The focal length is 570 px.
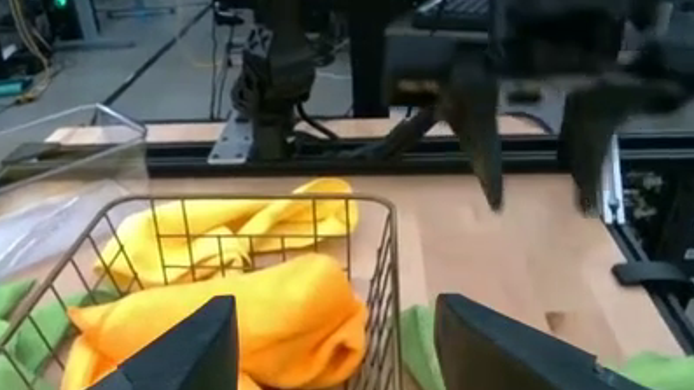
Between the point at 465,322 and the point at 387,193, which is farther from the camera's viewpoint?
the point at 387,193

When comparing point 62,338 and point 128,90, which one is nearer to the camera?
point 62,338

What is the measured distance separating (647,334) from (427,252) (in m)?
0.202

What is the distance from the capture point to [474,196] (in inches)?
27.10

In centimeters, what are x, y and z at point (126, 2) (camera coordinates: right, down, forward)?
(-219.8, -191.8, 554.1)

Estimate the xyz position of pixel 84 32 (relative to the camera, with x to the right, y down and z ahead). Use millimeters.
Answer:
(-2429, -1510, 5088)

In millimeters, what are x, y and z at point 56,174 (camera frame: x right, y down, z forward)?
(-305, -23, 566)

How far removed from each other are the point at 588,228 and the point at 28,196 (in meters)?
0.593

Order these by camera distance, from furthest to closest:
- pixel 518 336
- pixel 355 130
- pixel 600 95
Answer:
pixel 355 130, pixel 600 95, pixel 518 336

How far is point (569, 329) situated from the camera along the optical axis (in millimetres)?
487

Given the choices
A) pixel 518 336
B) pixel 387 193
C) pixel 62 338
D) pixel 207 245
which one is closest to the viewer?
pixel 518 336

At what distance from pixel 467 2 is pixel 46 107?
348.6 centimetres

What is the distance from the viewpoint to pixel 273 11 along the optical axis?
62.1 cm

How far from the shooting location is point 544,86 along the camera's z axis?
354 millimetres

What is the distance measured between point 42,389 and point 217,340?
41.1 cm

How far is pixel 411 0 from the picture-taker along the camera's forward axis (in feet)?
3.755

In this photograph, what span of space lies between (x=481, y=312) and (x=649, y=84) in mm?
301

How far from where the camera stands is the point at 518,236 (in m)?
0.612

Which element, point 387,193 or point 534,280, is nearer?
point 534,280

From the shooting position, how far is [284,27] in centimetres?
63.6

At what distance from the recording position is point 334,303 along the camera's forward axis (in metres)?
0.396

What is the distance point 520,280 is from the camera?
54.5 cm

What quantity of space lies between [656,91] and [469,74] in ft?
0.341
